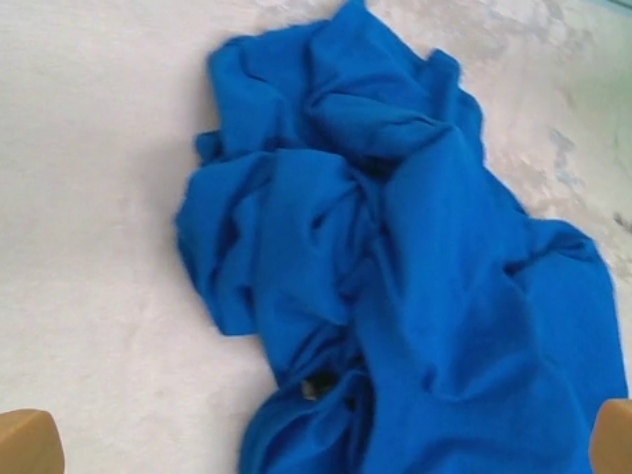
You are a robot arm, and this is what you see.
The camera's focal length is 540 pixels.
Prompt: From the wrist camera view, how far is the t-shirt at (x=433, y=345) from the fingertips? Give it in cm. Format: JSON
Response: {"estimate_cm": 16.5}

